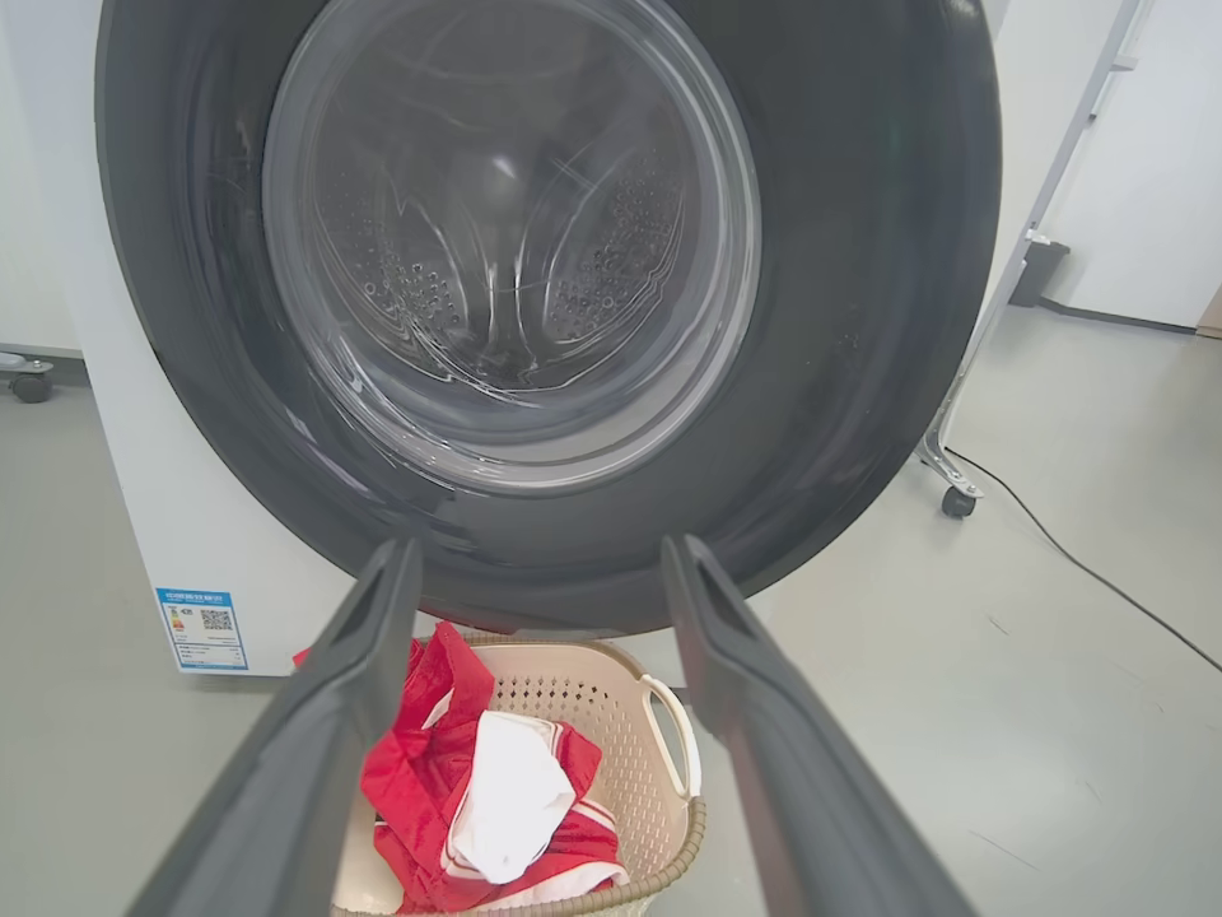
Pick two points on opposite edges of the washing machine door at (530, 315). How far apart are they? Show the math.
Physical span ≈ 45.3 cm
Endpoints: (138, 315), (974, 315)
Apparent span = 974 - 138 = 836 px
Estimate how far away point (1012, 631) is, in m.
0.809
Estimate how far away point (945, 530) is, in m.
0.988
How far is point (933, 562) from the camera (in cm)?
91.6
